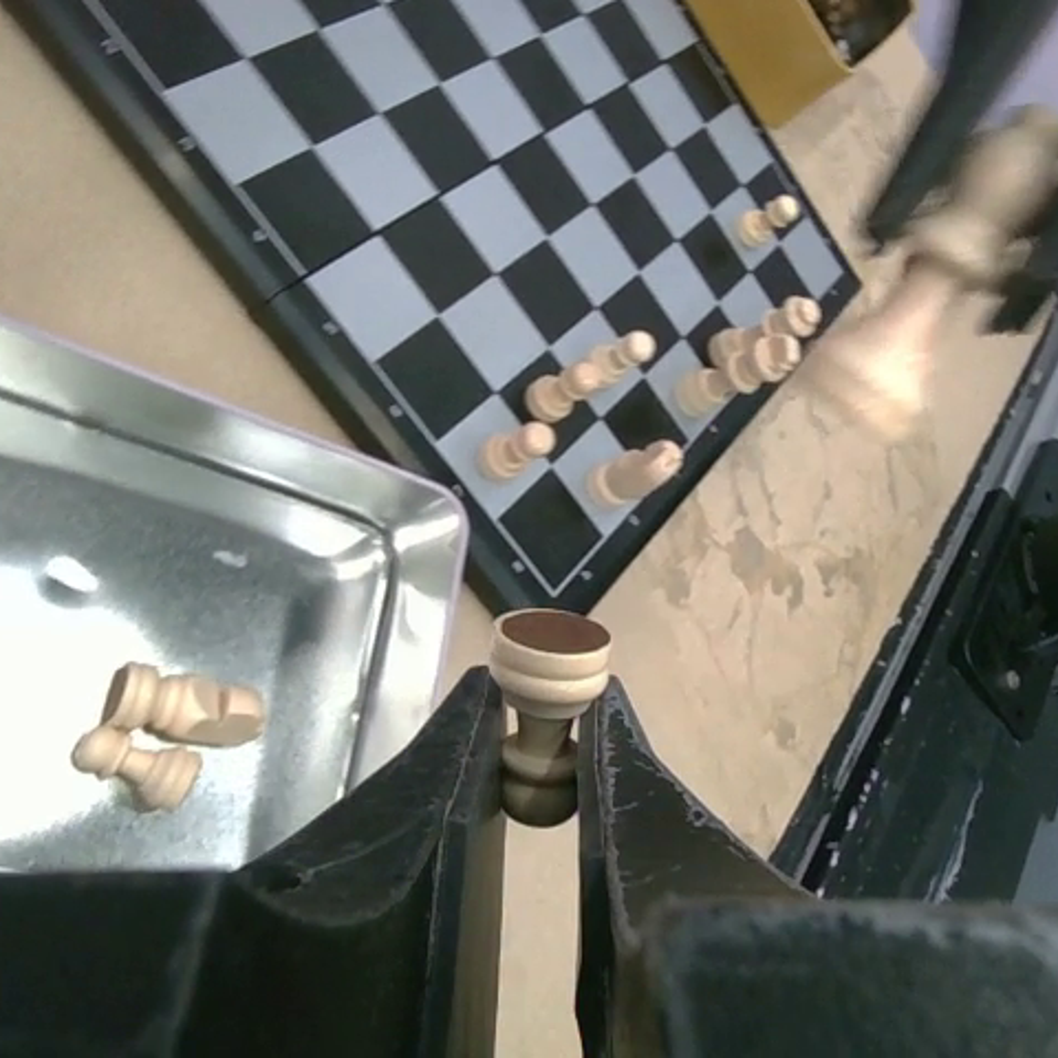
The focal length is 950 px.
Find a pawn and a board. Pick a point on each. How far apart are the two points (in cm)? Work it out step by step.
Pawn: pixel (159, 772), depth ~ 23.5 cm
Board: pixel (457, 175), depth ~ 33.4 cm
Gap in the image plane ~ 19.5 cm
Depth gap = 33.4 - 23.5 = 9.9 cm
Total distance = sqrt(gap in the image plane**2 + depth gap**2) = sqrt(19.5**2 + 9.9**2) = 21.9 cm
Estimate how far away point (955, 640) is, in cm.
48.4
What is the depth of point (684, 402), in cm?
37.6
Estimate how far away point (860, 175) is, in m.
0.539
